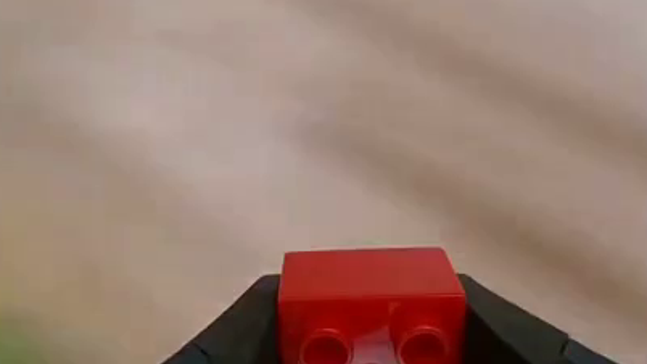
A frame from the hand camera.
Relative to the camera, the spot at (x=259, y=0) is deeper than the spot at (x=406, y=292) by 12.1cm.
In this image, the depth of the spot at (x=335, y=63) is roughly 19.8cm.
Looking through the camera, the spot at (x=406, y=227) is about 18.4cm away.
From the camera's viewpoint, the farther of the spot at (x=382, y=71) and the spot at (x=597, y=306) is the spot at (x=382, y=71).
Between the spot at (x=597, y=306) and the spot at (x=335, y=63), the distance is 12.2cm.
